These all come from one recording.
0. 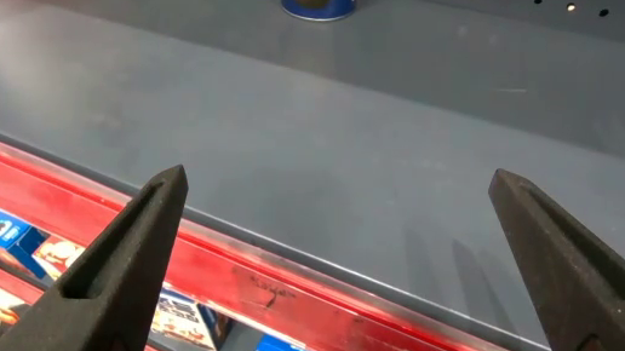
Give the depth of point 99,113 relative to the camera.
From the look of it, point 99,113 is 23.0 cm from the camera.
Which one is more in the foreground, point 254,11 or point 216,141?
Depth-wise, of point 254,11 and point 216,141, the nearer is point 216,141.
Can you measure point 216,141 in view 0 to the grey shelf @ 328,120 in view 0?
The direct distance between point 216,141 in view 0 and the grey shelf @ 328,120 in view 0 works out to 6.3 cm.
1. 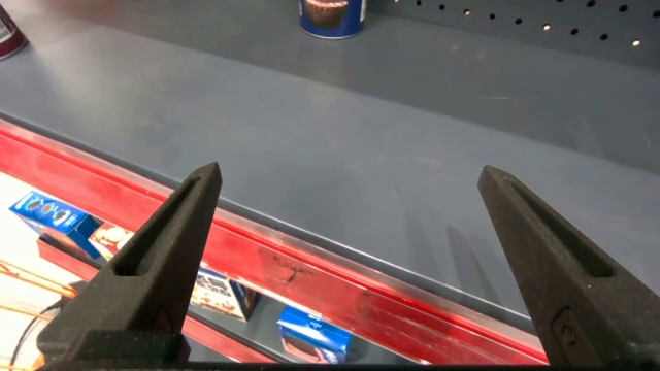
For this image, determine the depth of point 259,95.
From the lens, point 259,95 is about 24.2 cm away.
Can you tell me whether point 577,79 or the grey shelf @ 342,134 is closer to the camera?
Measured from the camera, the closer of point 577,79 and the grey shelf @ 342,134 is the grey shelf @ 342,134.
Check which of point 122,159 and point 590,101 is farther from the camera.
Of point 122,159 and point 590,101, the more distant from the viewpoint is point 590,101.
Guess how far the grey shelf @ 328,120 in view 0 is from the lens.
The distance from the camera to the grey shelf @ 328,120 in view 0 is 22.5 cm.
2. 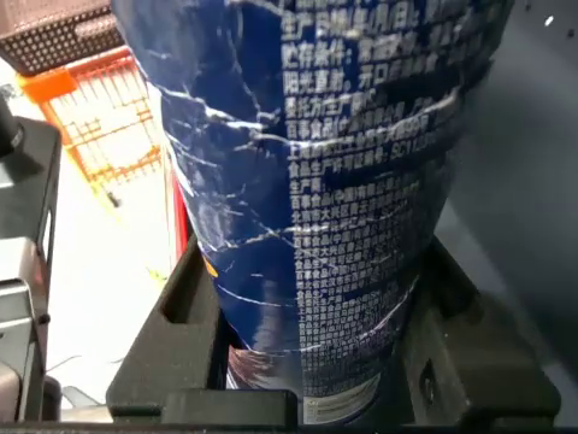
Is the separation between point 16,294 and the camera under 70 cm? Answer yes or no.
Yes
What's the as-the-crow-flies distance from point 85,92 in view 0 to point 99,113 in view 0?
The 3D distance between point 85,92 in view 0 and point 99,113 in view 0 comes to 2.4 cm.
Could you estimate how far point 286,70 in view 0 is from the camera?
From the lens, point 286,70 in view 0 is about 25.5 cm away.
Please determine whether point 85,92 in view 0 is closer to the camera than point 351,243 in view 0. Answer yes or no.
No
